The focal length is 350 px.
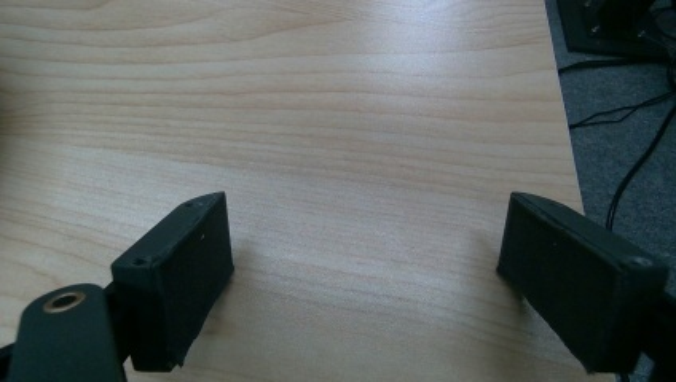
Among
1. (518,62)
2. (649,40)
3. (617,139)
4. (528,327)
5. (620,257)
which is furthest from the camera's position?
(649,40)

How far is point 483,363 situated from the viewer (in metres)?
0.089

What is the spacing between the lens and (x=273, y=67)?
141mm

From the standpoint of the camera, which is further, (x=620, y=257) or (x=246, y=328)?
(x=246, y=328)

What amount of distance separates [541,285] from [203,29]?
15.9cm

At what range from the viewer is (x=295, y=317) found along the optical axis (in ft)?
0.312

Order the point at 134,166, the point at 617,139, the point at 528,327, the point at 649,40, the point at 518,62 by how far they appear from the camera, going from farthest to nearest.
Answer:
the point at 649,40 → the point at 617,139 → the point at 518,62 → the point at 134,166 → the point at 528,327

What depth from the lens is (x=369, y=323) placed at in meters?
0.094

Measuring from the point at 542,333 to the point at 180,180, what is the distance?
11.8 centimetres

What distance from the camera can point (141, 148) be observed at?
12.2cm

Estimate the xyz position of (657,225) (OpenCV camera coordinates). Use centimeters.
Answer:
(82.0, 8.9, 88.2)

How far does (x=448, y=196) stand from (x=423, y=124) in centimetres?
3.0

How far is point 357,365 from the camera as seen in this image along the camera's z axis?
0.089m

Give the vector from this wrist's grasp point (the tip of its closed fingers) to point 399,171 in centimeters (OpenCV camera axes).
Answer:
(1.2, -1.3, 0.5)

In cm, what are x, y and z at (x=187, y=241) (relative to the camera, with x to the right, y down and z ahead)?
(-3.0, 1.0, 6.9)

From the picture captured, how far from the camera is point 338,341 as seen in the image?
0.302ft

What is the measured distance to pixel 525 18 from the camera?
15.5 centimetres

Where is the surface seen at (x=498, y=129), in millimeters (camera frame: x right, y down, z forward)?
(58, -22, 125)

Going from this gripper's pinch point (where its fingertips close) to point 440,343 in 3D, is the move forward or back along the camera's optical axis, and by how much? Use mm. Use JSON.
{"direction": "back", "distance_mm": 21}

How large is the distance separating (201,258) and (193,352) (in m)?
0.034

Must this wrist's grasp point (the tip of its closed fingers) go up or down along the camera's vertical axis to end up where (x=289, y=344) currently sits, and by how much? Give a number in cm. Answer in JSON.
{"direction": "down", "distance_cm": 3.4}

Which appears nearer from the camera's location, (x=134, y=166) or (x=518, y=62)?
(x=134, y=166)

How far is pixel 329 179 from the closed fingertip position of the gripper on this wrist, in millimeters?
16

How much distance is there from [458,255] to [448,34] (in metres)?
0.100

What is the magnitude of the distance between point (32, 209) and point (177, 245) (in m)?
0.082

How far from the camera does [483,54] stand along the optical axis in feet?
0.472

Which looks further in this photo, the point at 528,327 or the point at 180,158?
the point at 180,158
